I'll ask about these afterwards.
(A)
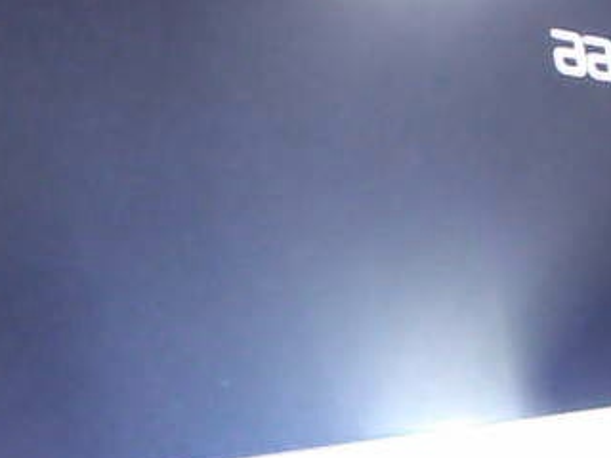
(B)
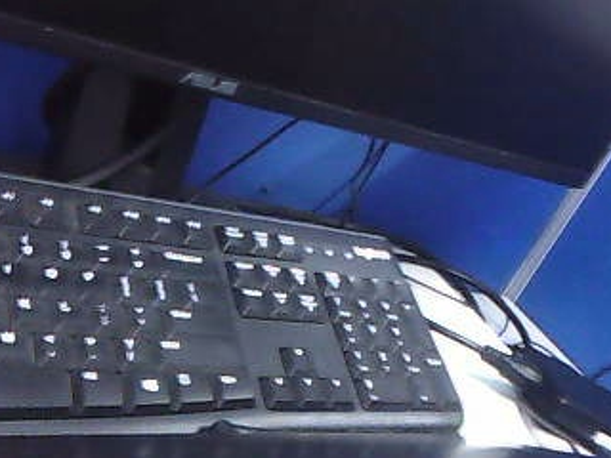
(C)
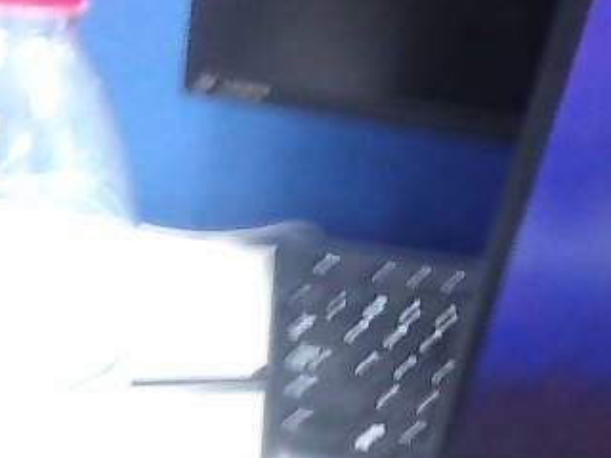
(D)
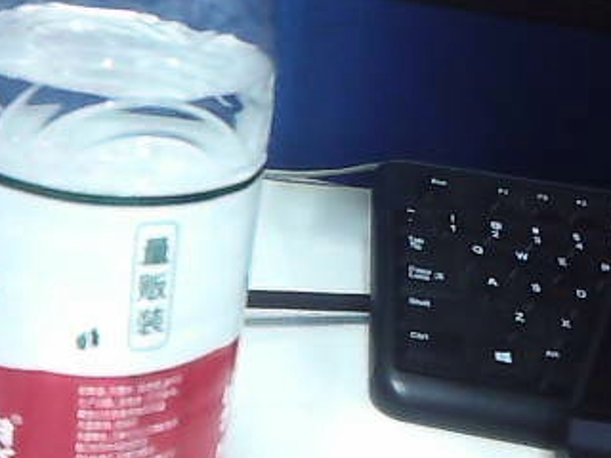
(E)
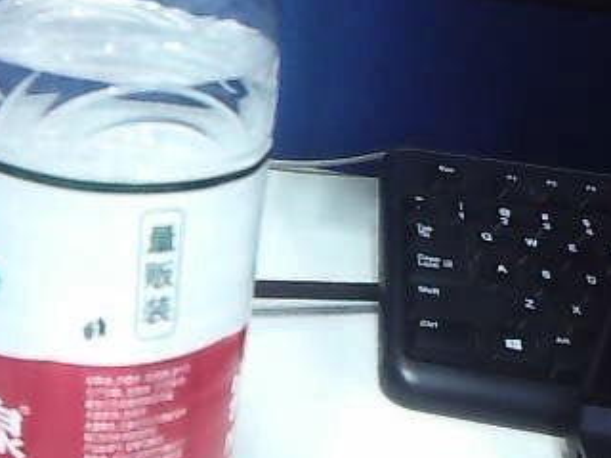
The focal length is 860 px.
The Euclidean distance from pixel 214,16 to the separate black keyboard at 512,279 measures 9.0 inches.
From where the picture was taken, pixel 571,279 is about 13.7 inches away.
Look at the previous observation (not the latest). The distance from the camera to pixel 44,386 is 6.3 inches.
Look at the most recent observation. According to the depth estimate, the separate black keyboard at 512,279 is 13.6 inches from the camera.
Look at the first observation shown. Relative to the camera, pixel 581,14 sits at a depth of 7.0 inches.
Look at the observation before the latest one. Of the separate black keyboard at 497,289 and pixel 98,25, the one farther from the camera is the separate black keyboard at 497,289.
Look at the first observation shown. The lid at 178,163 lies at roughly 5.0 inches from the camera.
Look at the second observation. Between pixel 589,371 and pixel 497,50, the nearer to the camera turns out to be pixel 497,50.
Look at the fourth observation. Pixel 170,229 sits 6.1 inches from the camera.
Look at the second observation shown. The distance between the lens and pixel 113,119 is 18.3 inches.
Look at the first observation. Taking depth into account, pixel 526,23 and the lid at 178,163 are 3.2 inches apart.
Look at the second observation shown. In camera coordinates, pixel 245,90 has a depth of 17.3 inches.
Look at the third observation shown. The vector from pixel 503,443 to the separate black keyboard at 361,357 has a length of 3.6 inches.
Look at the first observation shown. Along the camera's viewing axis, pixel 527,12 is 6.7 inches out.
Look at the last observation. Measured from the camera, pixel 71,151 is 5.7 inches away.
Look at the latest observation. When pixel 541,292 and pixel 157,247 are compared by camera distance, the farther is pixel 541,292.
